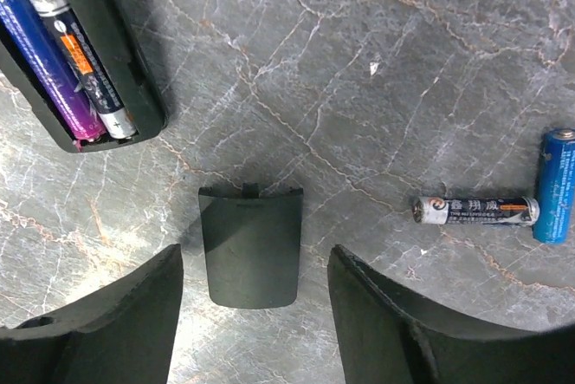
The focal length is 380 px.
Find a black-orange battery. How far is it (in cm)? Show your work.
Location: (492, 211)
Edge pixels: (412, 211), (539, 211)
Apparent size = 539 - 412 = 127 px
Physical size ≈ 4.4 cm
Distance from the camera = focal length × physical size / apparent size = 380 × 4.4 / 127 = 13.2 cm
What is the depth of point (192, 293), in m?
0.169
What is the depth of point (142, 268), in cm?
11.7
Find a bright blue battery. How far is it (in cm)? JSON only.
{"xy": [560, 153], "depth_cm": 11.9}
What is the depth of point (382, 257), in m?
0.155
